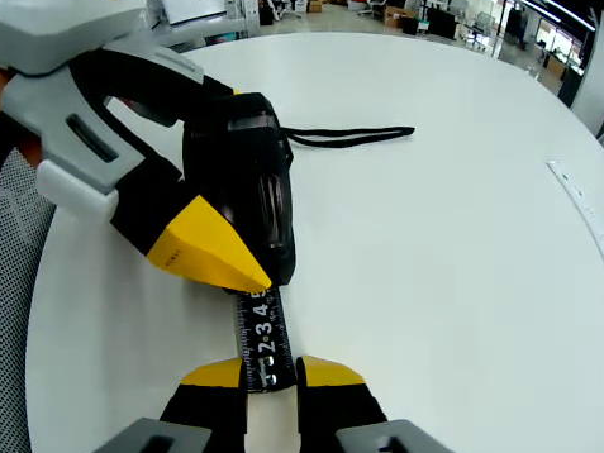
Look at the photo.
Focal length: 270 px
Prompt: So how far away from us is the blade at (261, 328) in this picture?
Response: ~0.116 m

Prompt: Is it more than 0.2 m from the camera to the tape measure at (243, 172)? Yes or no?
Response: no

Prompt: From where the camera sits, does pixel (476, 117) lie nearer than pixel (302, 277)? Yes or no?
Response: no

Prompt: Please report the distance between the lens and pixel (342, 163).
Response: ~0.205 m

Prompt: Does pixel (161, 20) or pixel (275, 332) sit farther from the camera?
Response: pixel (161, 20)

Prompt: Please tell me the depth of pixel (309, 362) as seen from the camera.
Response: ~0.098 m

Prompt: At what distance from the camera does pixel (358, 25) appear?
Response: ~2.956 m

